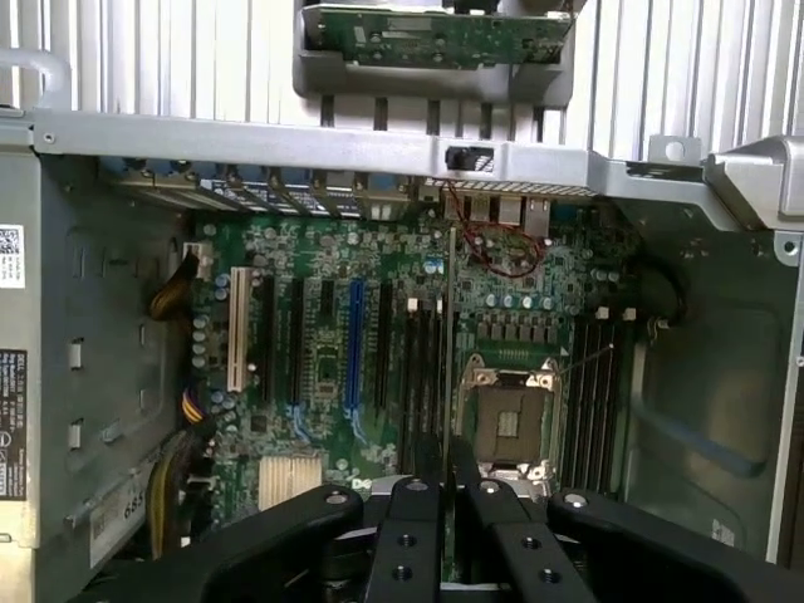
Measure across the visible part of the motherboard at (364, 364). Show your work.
True size ~ 27.9 cm
Edges: (191, 370), (572, 357)
Size in the image = sqrt((572 - 191)**2 + (370 - 357)**2) = 381 px
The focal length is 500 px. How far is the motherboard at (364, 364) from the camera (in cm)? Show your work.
Distance from the camera = focal length * true size / size in the image = 500 * 27.9 / 381 = 36.6 cm
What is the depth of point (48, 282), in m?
0.208
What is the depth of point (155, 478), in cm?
27.8
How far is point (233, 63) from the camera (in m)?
0.357
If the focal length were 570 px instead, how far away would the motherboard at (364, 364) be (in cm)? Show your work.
Distance from the camera = focal length * true size / size in the image = 570 * 27.9 / 381 = 41.7 cm
